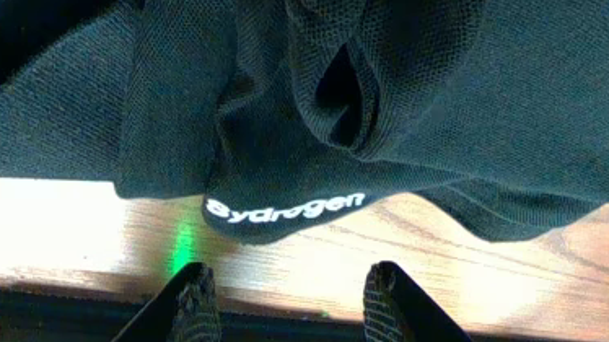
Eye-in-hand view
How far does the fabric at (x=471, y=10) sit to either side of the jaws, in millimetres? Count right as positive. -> 36
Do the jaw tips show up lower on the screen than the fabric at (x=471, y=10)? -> yes
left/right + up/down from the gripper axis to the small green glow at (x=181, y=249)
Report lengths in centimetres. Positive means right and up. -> -5.5, -11.1
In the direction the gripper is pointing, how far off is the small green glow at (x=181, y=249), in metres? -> 0.135
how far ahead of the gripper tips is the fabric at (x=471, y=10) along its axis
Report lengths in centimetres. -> 3.0
